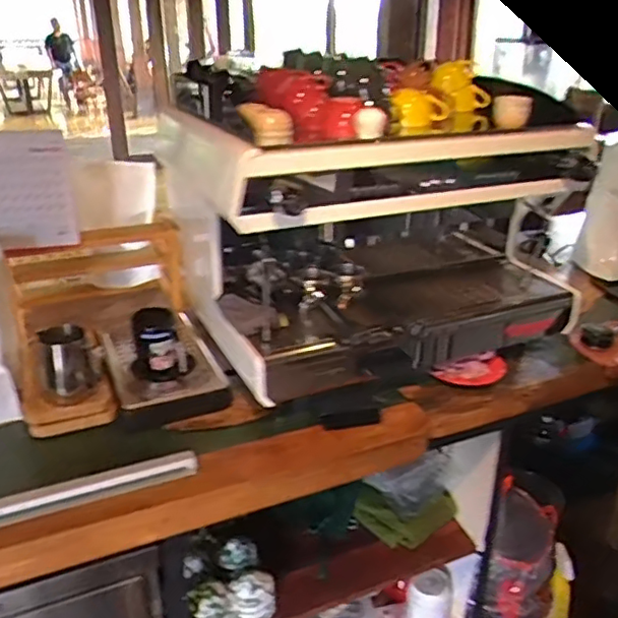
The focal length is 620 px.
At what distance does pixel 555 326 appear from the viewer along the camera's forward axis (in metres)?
1.418

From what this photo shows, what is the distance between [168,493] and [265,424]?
0.219 m

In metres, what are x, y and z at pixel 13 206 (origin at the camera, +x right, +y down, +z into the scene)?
(-0.550, -0.190, 1.159)

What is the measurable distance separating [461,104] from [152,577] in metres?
1.154

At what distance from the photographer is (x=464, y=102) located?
1.377m

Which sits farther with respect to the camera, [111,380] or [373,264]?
[373,264]

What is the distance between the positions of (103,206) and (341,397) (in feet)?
2.512

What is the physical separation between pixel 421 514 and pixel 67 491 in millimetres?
831

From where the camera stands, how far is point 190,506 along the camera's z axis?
3.025 ft

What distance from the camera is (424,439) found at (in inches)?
43.81

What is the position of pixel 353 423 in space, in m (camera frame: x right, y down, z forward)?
(0.075, 0.195, 1.061)

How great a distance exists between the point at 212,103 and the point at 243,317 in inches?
18.32

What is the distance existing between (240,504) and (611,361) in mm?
961

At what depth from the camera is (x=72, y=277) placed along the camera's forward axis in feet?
4.548

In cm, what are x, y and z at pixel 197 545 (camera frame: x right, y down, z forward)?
(-22.3, 47.4, 125.0)

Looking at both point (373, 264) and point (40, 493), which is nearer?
point (40, 493)

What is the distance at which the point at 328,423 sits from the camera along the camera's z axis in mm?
1052

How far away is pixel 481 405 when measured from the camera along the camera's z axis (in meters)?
1.213

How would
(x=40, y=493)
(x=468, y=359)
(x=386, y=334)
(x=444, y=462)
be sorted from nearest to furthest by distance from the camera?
(x=40, y=493)
(x=386, y=334)
(x=468, y=359)
(x=444, y=462)

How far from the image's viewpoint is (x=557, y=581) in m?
1.746

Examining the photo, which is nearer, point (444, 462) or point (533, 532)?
point (444, 462)

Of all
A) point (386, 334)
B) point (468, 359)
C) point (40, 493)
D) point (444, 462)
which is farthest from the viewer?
point (444, 462)

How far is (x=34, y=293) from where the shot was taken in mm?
1371
